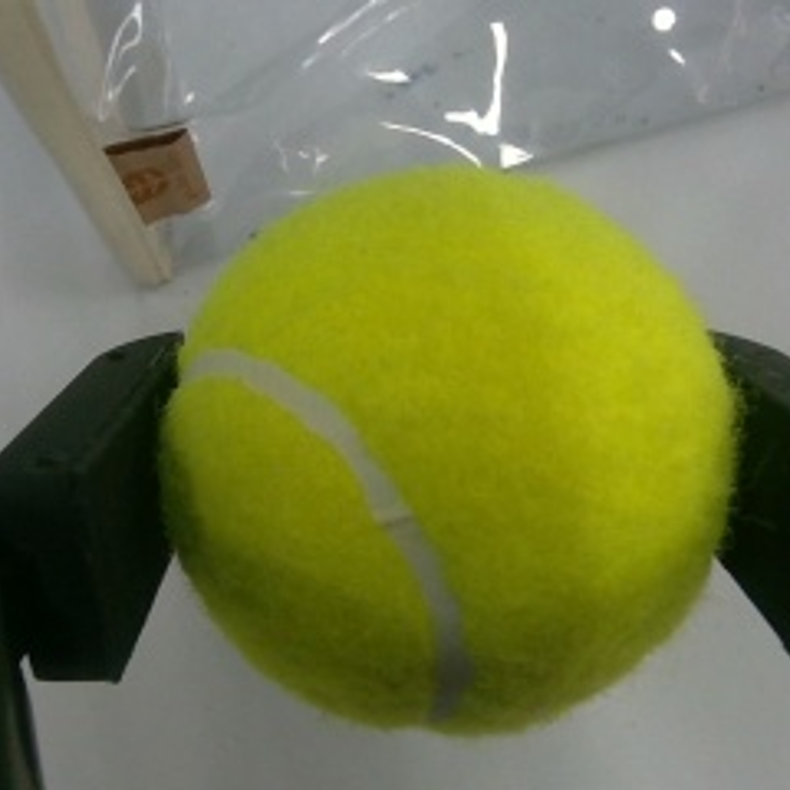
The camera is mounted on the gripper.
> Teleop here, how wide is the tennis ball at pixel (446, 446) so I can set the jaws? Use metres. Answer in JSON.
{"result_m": 0.066}
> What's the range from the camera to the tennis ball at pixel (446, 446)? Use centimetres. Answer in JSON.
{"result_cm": 7.0}
